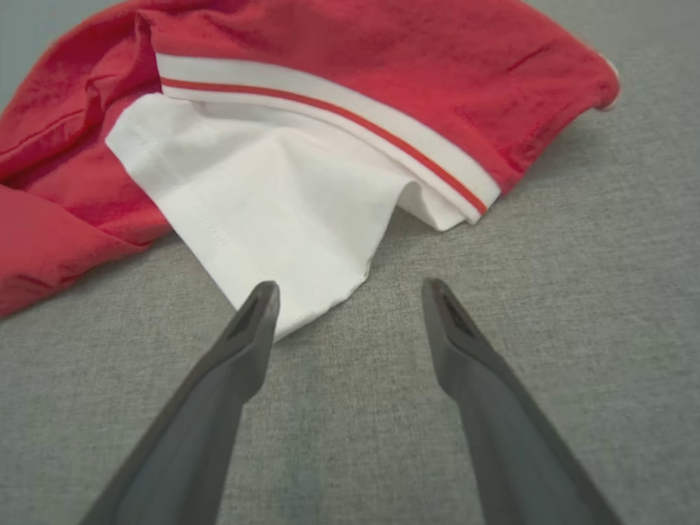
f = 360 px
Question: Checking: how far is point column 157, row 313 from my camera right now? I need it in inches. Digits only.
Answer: 5.6

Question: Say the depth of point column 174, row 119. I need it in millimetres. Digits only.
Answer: 157

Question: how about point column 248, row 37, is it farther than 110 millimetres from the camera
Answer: Yes

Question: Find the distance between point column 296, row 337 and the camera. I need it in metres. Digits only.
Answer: 0.127

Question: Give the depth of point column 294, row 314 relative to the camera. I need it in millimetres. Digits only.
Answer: 126

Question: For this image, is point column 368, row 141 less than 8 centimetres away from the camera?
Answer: No

